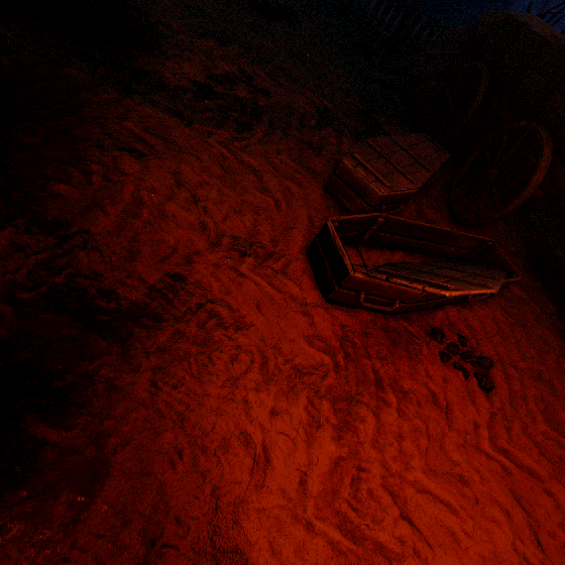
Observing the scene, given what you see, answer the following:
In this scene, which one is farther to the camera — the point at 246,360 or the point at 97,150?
the point at 97,150

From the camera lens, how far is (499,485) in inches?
79.9

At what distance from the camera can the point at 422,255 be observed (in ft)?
10.5

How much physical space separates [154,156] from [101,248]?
3.19 feet

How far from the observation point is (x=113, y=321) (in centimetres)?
161

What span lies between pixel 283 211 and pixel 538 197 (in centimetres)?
304

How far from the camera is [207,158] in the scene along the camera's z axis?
8.79 feet

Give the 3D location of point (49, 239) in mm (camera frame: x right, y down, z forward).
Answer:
(-1265, -233, 1712)

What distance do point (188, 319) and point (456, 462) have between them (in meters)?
1.84

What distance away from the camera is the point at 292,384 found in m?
1.82

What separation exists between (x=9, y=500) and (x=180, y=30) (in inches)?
170

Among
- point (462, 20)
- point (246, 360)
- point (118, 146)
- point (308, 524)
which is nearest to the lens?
point (308, 524)

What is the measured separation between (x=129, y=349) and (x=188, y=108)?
2433mm

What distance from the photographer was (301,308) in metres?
2.20

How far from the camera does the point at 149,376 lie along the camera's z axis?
1.53m

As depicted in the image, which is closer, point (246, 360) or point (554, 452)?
point (246, 360)

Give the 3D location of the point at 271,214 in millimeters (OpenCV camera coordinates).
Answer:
(-90, -550, 2629)

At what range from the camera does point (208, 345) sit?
1756 millimetres

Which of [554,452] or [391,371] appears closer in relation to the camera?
[391,371]

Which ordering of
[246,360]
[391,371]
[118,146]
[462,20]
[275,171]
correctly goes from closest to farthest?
[246,360] → [391,371] → [118,146] → [275,171] → [462,20]

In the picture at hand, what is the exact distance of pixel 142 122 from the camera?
8.64 feet

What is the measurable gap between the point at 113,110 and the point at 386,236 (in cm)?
248

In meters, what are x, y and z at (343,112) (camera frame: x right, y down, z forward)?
(0.83, -2.33, 4.53)
